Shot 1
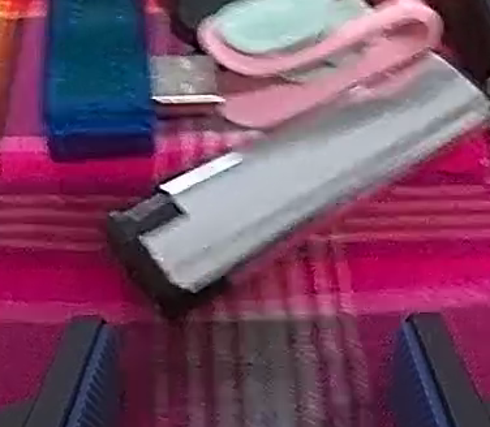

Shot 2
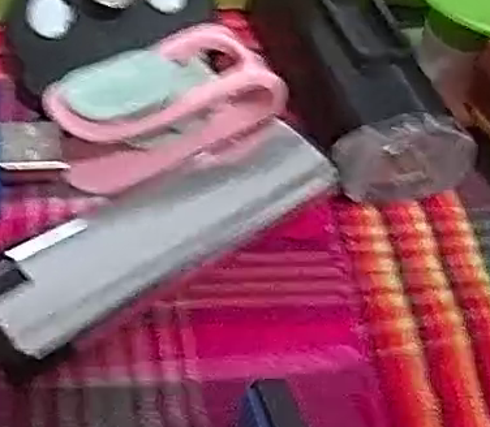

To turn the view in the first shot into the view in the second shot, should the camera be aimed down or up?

up

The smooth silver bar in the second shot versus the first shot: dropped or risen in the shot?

dropped

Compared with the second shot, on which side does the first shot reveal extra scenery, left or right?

left

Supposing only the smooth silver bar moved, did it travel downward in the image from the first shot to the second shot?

yes

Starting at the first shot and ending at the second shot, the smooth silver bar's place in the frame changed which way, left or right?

left

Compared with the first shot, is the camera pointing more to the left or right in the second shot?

right

